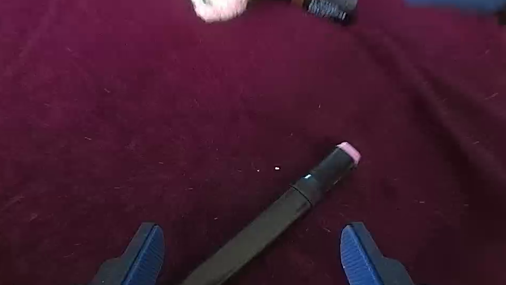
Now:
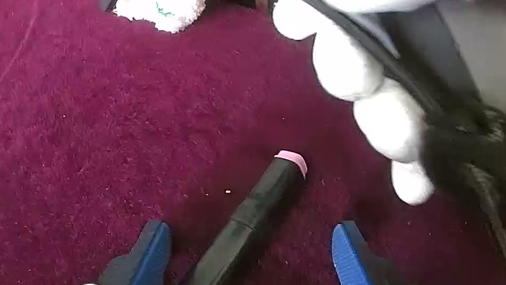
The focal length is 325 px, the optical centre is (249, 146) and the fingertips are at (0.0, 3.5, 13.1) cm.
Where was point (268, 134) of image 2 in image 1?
[321, 122]
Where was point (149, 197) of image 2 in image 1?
[205, 171]
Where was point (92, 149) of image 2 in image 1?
[140, 125]
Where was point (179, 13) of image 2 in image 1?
[223, 3]
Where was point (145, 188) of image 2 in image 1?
[200, 163]
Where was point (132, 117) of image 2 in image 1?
[180, 96]
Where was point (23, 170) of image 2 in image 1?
[64, 142]
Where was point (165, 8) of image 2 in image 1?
out of view
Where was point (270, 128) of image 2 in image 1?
[321, 115]
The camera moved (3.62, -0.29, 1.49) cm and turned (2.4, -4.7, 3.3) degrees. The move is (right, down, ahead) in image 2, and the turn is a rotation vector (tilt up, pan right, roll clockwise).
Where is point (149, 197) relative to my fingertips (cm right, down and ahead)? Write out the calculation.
Match in image 1: (205, 171)
Lens distortion: small
Corrected for the turn = (205, 171) rotated by (-2.4, 4.7, -3.3) degrees = (234, 186)
Disparity in x = 234 − 149 = 85 px
Pixels from centre = 234 − 249 = -15 px
Depth = (focal length × move right − pixels from centre × move ahead) ÷ disparity = (325 × 3.62 − (-15) × 1.49) ÷ 85 = (1176.5 − (-22.35)) ÷ 85 = 1198.85 ÷ 85 = 14.1 cm
Right of the camera ≈ -4.5 cm
Down from the camera ≈ 2.3 cm
From the fingertips = (right, down, depth) − fingertips = (-4.5, 2.3, 14.1) − (0.0, 3.5, 13.1) = (-4.5, -1.2, 1.0) cm
If I closed now, would that point be between the fingertips? maybe
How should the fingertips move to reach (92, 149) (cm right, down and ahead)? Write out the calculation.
Match in image 1: (140, 125)
Lens distortion: too large to triangulate
Depth by eye ≈ 14.7 cm
Right of the camera ≈ -7.7 cm
Down from the camera ≈ 0.1 cm
From the fingertips = (right, down, depth) − fingertips = (-7.7, 0.1, 14.7) − (0.0, 3.5, 13.1) = (-7.7, -3.4, 1.6) cm
If I closed now, would that point be between the fingertips? no
